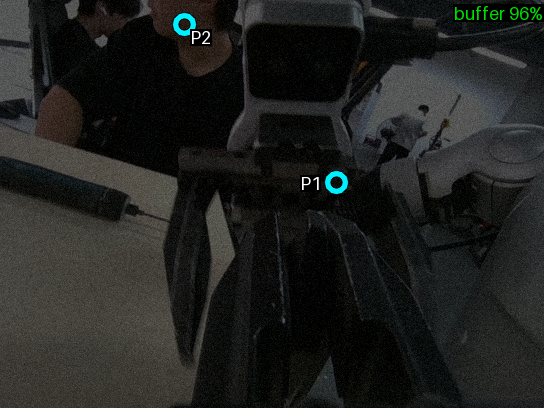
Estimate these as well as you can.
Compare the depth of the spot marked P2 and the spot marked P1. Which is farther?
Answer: The spot marked P2
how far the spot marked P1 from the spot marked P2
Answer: 0.772 m
